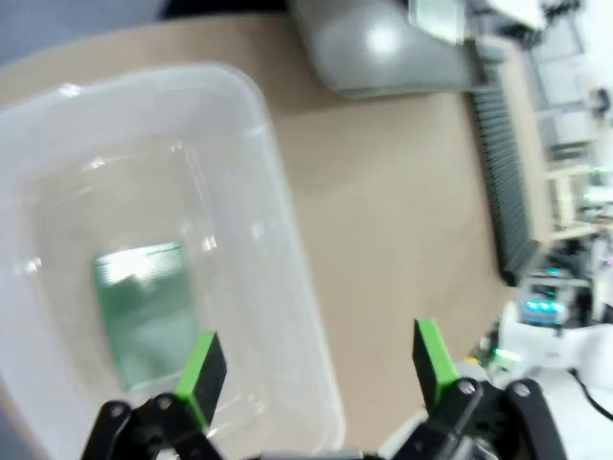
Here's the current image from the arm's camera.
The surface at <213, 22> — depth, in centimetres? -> 30.8 centimetres.
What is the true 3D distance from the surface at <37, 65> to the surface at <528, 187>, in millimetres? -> About 921 millimetres.
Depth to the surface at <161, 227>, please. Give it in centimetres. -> 28.8 centimetres from the camera.
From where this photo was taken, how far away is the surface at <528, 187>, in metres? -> Roughly 0.714 metres from the viewpoint.
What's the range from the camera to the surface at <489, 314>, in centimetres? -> Maybe 61.4 centimetres.
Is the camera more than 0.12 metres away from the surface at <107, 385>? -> yes
